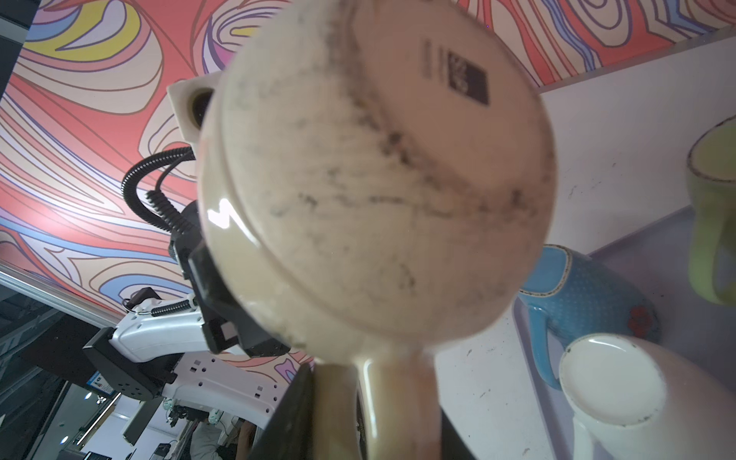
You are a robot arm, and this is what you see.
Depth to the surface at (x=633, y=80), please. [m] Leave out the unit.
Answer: 0.375
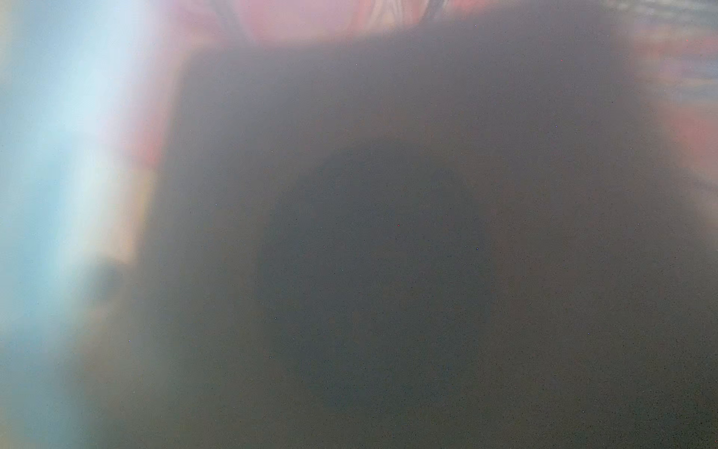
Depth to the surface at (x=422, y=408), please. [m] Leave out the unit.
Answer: 0.066
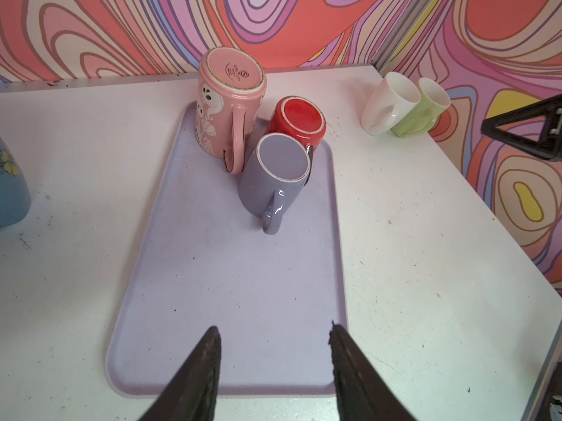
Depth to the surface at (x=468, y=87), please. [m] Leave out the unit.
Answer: 0.588
